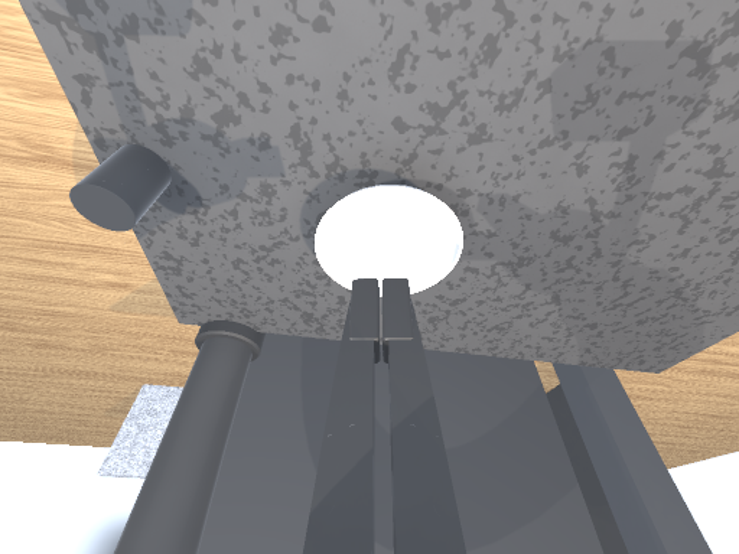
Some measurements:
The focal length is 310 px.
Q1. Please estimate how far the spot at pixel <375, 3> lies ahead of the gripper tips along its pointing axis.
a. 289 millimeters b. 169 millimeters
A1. b

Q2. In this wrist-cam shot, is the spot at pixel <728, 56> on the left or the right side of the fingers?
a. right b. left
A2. a

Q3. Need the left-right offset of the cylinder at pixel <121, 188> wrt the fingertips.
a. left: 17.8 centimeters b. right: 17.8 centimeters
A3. a

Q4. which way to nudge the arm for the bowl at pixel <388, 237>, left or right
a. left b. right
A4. b

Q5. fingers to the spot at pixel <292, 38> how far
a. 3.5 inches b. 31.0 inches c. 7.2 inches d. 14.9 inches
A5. c

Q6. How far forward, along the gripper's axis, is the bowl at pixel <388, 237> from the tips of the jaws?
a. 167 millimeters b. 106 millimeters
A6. a

